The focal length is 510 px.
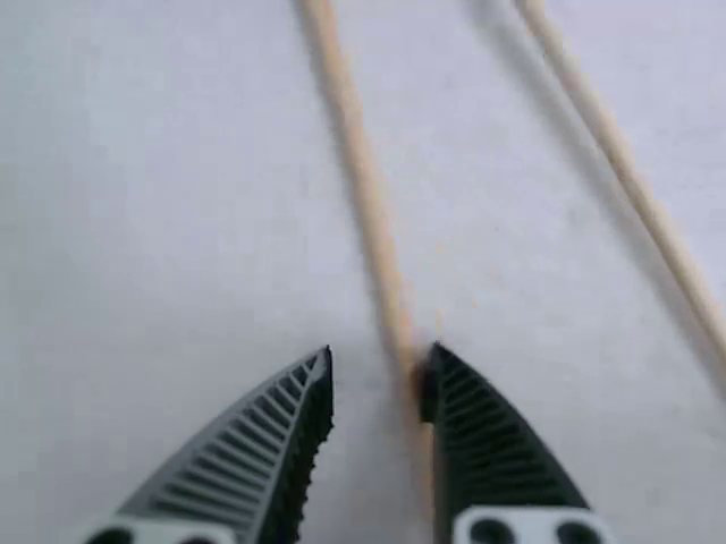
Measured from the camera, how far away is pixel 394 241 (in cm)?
14.6

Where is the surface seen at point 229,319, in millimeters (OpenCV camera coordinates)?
(-37, 15, 152)

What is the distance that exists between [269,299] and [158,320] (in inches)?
1.34

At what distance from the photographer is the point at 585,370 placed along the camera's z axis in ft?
0.474

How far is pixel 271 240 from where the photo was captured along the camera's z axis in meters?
0.149

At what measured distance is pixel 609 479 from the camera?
5.79 inches

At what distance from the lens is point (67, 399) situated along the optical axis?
158mm

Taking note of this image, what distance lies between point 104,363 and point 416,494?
3.99 inches

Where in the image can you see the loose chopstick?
(362,183)

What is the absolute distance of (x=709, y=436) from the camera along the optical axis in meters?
0.143

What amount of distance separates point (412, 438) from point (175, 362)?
0.074 m

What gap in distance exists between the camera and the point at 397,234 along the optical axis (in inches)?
5.73

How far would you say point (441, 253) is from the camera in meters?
0.145

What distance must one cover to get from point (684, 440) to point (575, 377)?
0.035 meters

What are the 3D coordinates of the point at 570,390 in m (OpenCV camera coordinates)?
(0.061, 0.035, 0.145)
